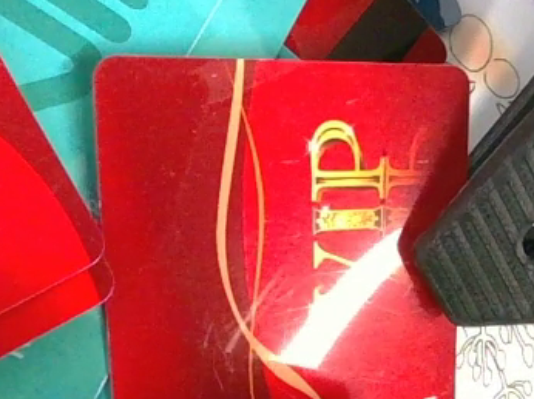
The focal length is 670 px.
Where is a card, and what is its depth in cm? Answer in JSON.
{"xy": [280, 331], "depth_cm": 9.7}
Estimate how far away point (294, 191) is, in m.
0.097
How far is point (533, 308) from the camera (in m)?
0.099
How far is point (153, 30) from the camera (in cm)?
9.6
